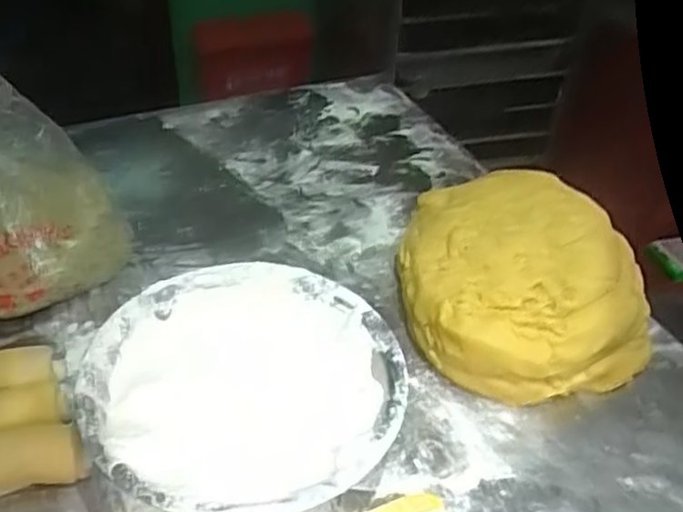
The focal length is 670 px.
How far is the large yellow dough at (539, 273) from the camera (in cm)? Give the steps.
Opposite edges: (399, 287), (644, 287)
Actual span ~ 26.4 cm
Span in the image = 644 - 399 = 245 px
Distance from the camera = focal length * actual span / span in the image = 670 * 26.4 / 245 = 72.2 cm
